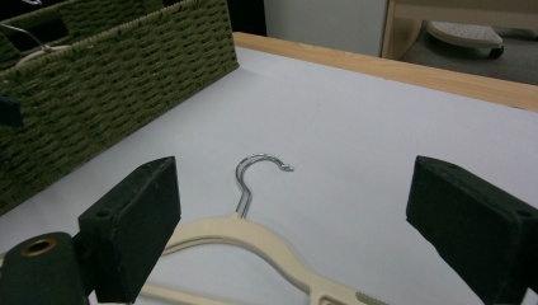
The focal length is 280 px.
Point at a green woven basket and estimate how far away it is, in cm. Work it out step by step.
Location: (94, 89)
Endpoints: (74, 44), (129, 134)
Size in pixels = sqrt((129 - 74)^2 + (134 - 44)^2) = 105 px
Physical size ≈ 11.5 cm
Distance = focal length * physical size / size in pixels = 280 * 11.5 / 105 = 30.7 cm
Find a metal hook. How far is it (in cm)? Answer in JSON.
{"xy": [253, 159], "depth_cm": 29.6}
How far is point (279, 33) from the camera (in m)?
1.670
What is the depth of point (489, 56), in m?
1.472
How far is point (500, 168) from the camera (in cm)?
24.4
